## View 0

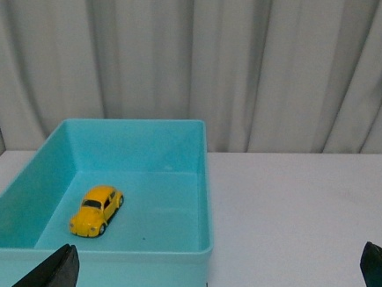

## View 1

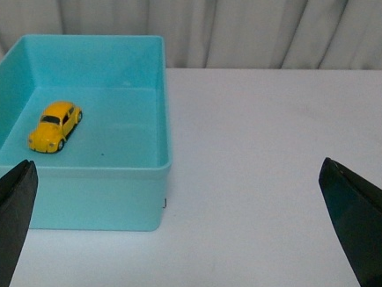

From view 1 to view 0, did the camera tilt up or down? Up
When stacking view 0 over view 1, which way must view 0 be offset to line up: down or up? Up
